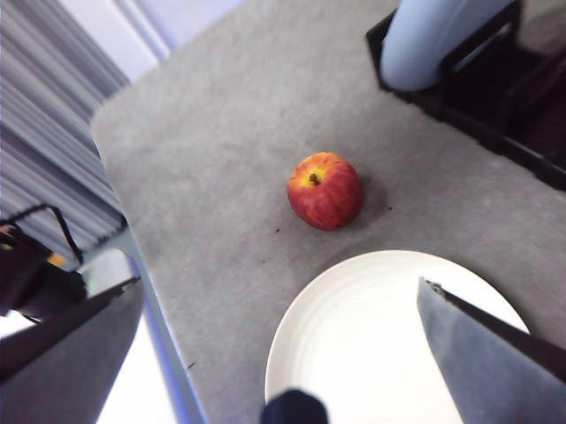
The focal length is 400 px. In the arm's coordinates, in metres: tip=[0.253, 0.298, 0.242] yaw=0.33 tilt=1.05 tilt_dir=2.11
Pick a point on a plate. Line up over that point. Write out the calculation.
Plate: at (350, 346)
Going straight down, the gripper lands at: (387, 413)
Gap right in the picture ~ -0.022 m
Gap up in the picture ~ 0.052 m
Picture right, in the arm's axes = (cos(yaw), sin(yaw)) = (cos(0.33), sin(0.33)) = (0.946, 0.324)
Picture up, in the arm's axes = (-sin(yaw), cos(yaw)) = (-0.324, 0.946)
Move = gap right * picture right + gap up * picture up = -0.022 * (0.946, 0.324) + 0.052 * (-0.324, 0.946) = (-0.038, 0.042) m
Target = tip + move = (0.253, 0.298) + (-0.038, 0.042) = (0.215, 0.340) m
Length of the move = sqrt((-0.038)**2 + 0.042**2) = 0.057 m
Lined up already (within 0.02 m)? 0.057 >= 0.02, so no
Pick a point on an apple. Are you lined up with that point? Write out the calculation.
Apple: at (325, 190)
Going straight down, the gripper lands at: (387, 413)
Gap right in the picture ~ -0.020 m
Gap up in the picture ~ 0.172 m
Picture right, in the arm's axes = (cos(yaw), sin(yaw)) = (cos(0.33), sin(0.33)) = (0.946, 0.324)
Picture up, in the arm's axes = (-sin(yaw), cos(yaw)) = (-0.324, 0.946)
Move = gap right * picture right + gap up * picture up = -0.020 * (0.946, 0.324) + 0.172 * (-0.324, 0.946) = (-0.075, 0.156) m
Target = tip + move = (0.253, 0.298) + (-0.075, 0.156) = (0.178, 0.454) m
Length of the move = sqrt((-0.075)**2 + 0.156**2) = 0.173 m
Lined up (within 0.02 m)? 0.173 >= 0.02, so no
